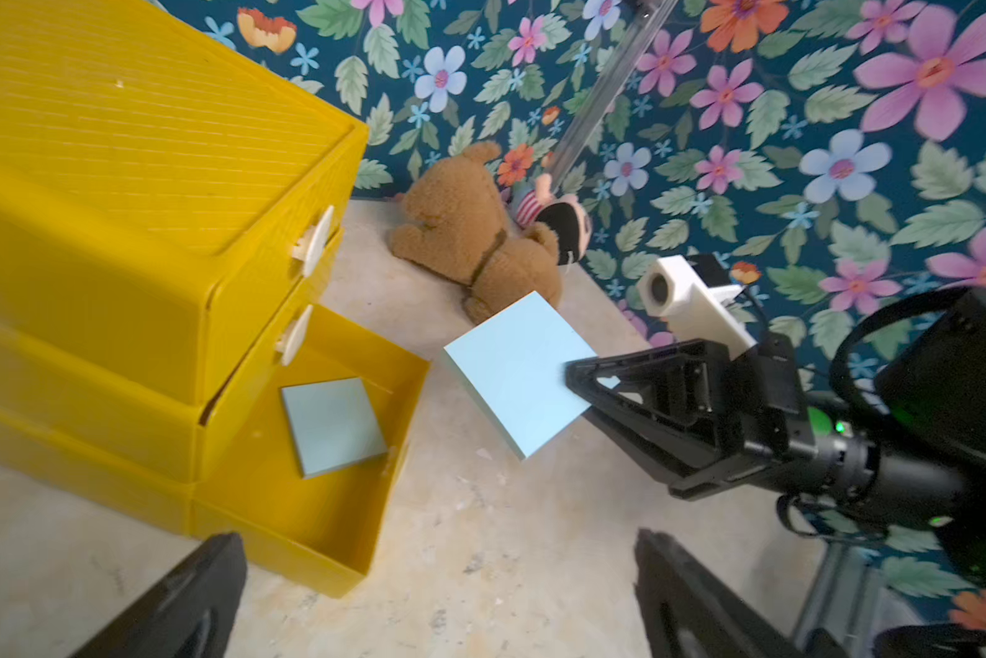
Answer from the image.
Prompt: how much to move the arm left or right and up or down so it lines up with the yellow drawer at (107, 177)
[A] right 129 millimeters and down 61 millimeters
[B] right 129 millimeters and up 61 millimeters
[C] left 129 millimeters and up 61 millimeters
[D] left 129 millimeters and down 61 millimeters
Response: C

Prompt: Please estimate how far the light blue sticky note at (509, 358) lies ahead of the gripper tips along its pointing axis.
[A] 80 millimeters
[B] 143 millimeters
[C] 256 millimeters
[D] 458 millimeters
Response: B

Prompt: How far forward, along the gripper's axis, is the yellow drawer at (107, 177) from the tips of the jaws?
[A] 437 millimeters
[B] 103 millimeters
[C] 50 millimeters
[D] 212 millimeters
Response: B

Prompt: Would the tool's pointing direction hit within 20 millimeters of the light blue sticky note at (509, 358)?
[A] Yes
[B] No
Response: B

